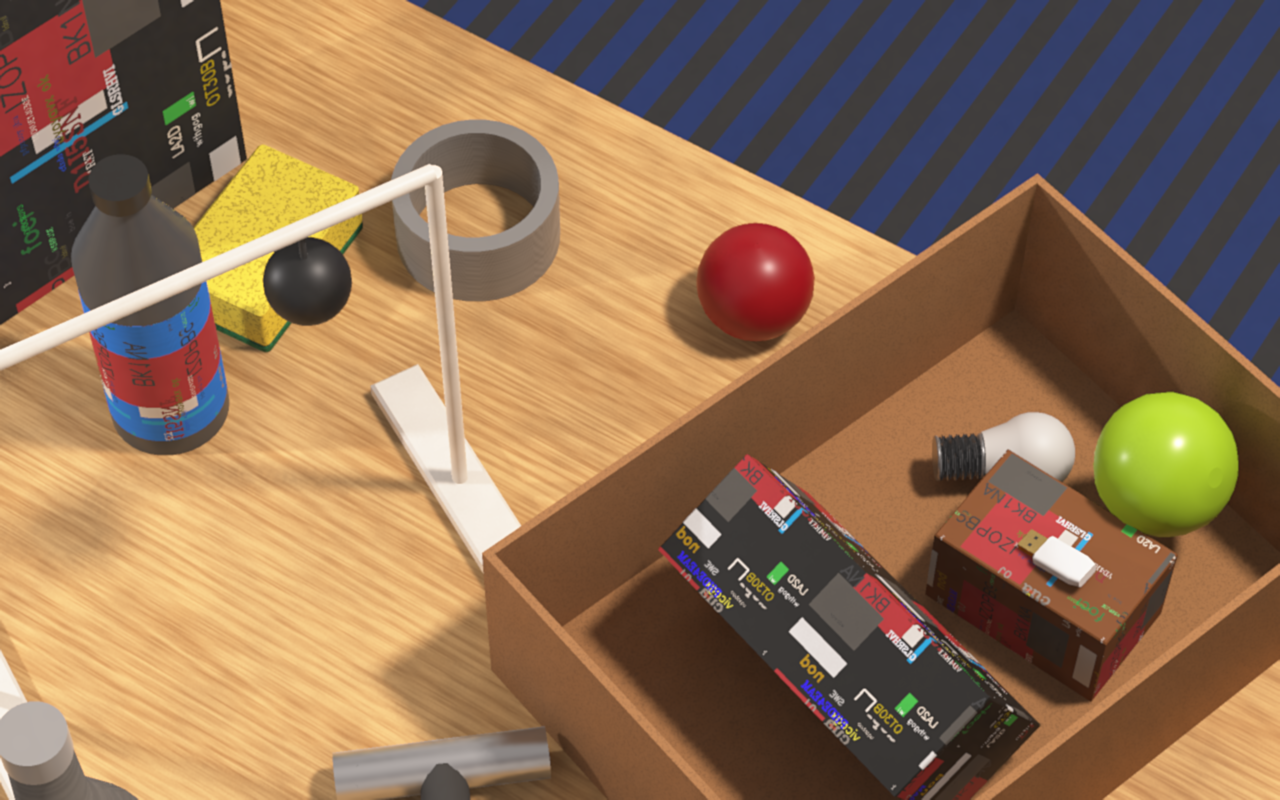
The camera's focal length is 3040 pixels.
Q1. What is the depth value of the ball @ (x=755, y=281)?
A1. 168 cm

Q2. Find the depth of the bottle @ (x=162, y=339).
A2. 160 cm

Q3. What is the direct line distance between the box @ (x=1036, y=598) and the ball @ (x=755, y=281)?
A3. 25 cm

